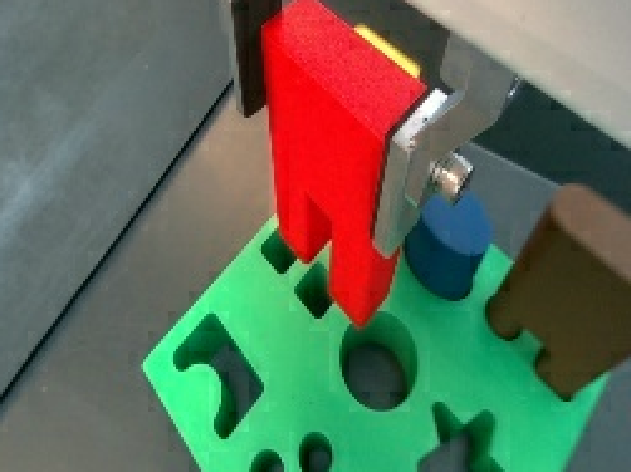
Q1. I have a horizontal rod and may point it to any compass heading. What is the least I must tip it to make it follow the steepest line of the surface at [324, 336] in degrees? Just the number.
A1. 1

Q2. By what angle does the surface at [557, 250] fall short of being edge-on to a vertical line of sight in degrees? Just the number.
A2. 0

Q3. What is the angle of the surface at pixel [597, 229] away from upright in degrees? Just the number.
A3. 87

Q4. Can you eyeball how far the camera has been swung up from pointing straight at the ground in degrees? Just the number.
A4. 31

